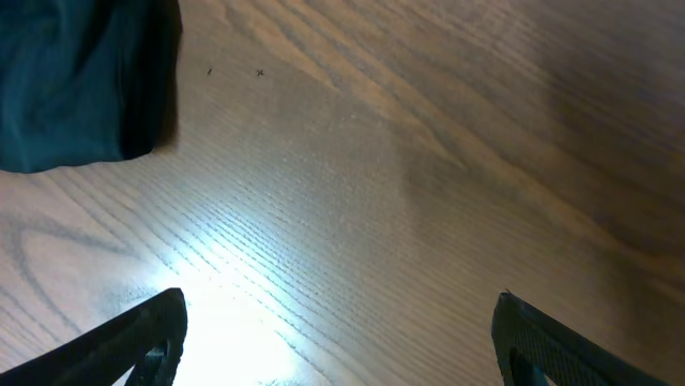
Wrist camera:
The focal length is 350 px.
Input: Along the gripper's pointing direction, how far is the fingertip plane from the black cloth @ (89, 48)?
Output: approximately 0.196 m
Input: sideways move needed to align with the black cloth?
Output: left by 0.182 m
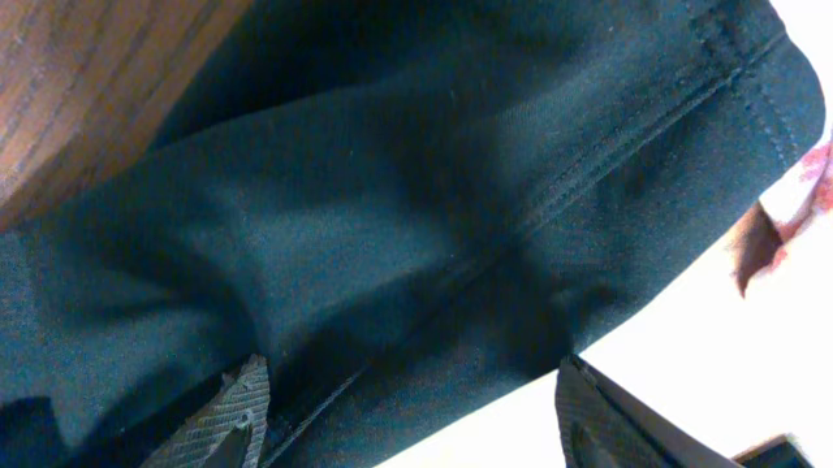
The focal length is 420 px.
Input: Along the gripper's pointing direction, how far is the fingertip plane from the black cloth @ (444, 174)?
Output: approximately 0.019 m
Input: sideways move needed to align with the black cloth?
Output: right by 0.007 m
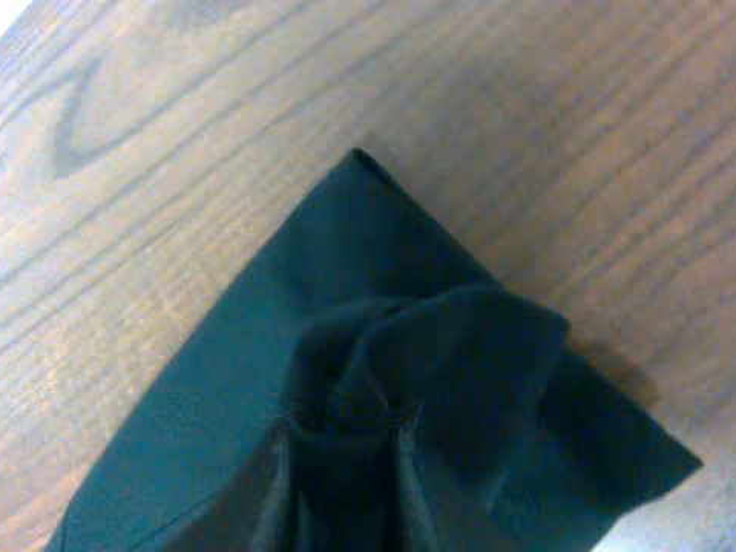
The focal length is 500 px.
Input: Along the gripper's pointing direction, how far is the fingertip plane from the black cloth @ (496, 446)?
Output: approximately 0.022 m
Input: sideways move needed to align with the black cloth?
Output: right by 0.037 m
